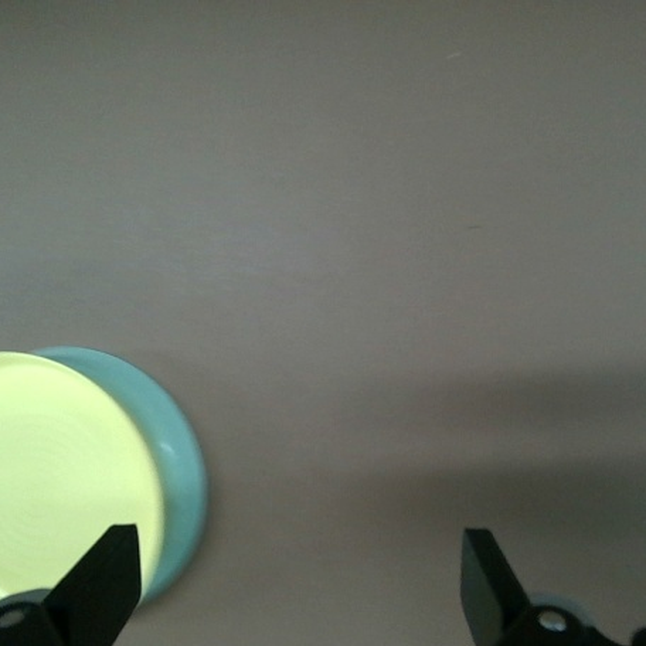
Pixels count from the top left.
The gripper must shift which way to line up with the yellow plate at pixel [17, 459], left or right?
left
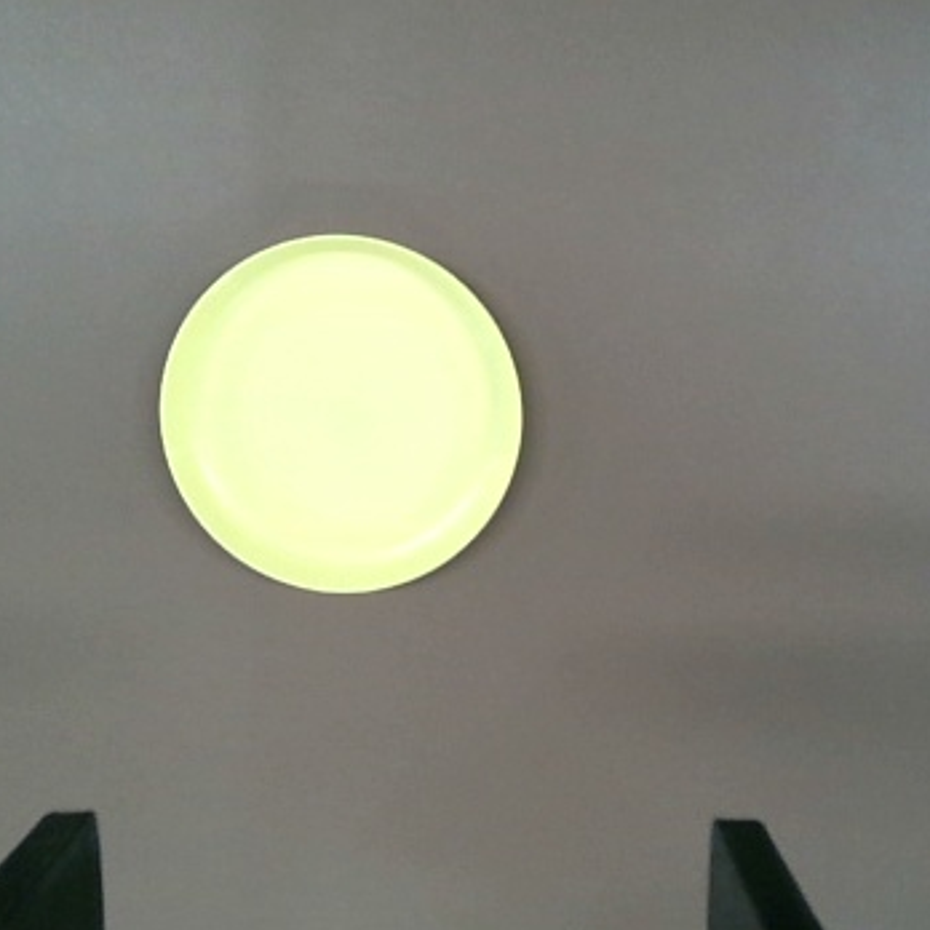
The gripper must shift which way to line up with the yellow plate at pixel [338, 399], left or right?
left
